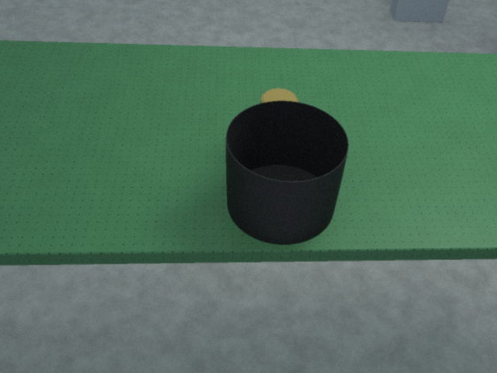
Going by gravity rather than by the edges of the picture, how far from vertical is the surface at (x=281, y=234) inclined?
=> Approx. 2°.
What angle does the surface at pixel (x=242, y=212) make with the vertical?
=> Approx. 2°.
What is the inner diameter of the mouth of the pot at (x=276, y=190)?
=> Approx. 7 inches.
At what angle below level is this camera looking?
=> Approx. 46°.
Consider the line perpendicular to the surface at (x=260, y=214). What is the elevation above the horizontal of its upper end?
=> Approx. 2°.
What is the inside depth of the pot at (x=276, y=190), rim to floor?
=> Approx. 6 inches.
